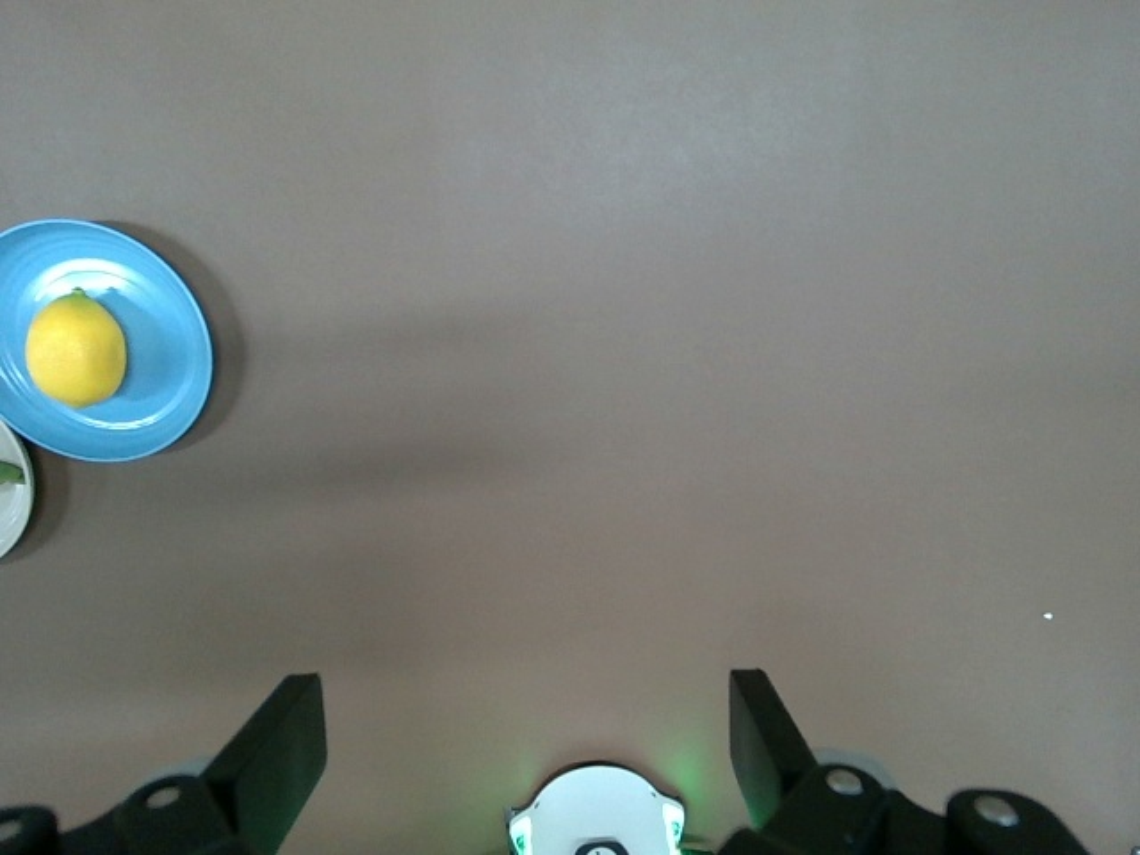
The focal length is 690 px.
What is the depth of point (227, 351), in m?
0.585
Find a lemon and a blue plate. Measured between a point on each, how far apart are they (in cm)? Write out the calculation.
Lemon: at (77, 346), depth ≈ 51.1 cm
Blue plate: at (48, 257), depth ≈ 54.6 cm
Offset in the image plane ≈ 9.0 cm
Depth offset = 54.6 - 51.1 = 3.5 cm
Total distance = sqrt(offset in the image plane^2 + depth offset^2) = sqrt(9.0^2 + 3.5^2) = 9.7 cm
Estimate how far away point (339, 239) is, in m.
0.562
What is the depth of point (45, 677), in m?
0.668
